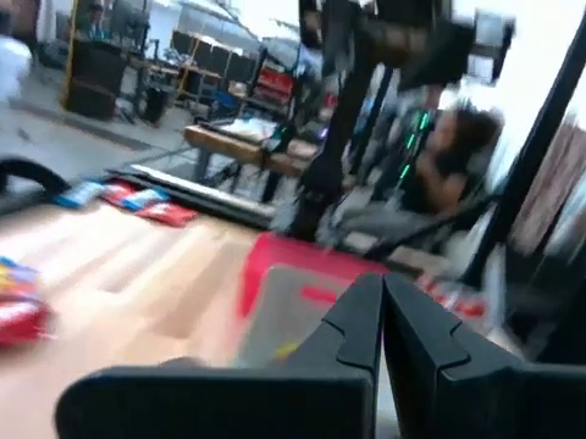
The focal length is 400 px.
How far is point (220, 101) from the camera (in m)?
5.047
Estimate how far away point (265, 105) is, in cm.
309.4
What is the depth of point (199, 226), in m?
0.682
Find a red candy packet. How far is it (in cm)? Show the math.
Location: (165, 212)
Edges: (147, 207), (190, 220)
Size in pixels = √((190 - 147)² + (220 - 207)²) = 45 px
Physical size ≈ 7.1 cm
Depth = focal length · physical size / size in pixels = 400 · 7.1 / 45 = 63.1 cm
